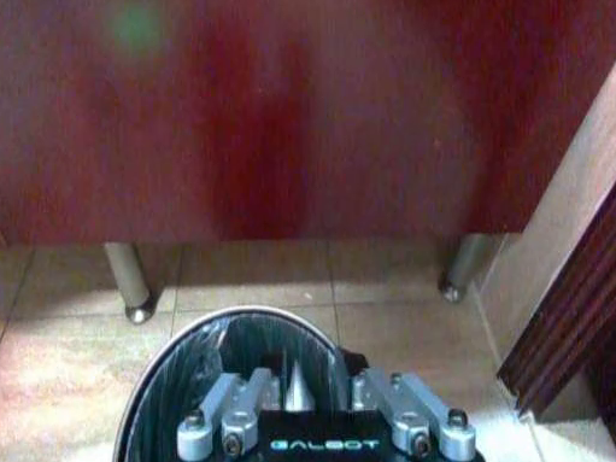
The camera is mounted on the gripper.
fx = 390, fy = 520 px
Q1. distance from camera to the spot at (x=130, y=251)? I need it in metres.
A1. About 0.616 metres.

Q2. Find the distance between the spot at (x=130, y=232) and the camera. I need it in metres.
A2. About 0.535 metres.

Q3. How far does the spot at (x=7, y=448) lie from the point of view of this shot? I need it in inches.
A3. About 22.4 inches.

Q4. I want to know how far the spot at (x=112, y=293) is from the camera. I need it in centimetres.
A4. About 73.0 centimetres.

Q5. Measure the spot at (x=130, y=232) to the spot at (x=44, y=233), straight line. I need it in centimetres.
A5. About 11.7 centimetres.

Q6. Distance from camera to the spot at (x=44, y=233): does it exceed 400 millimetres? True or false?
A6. True.

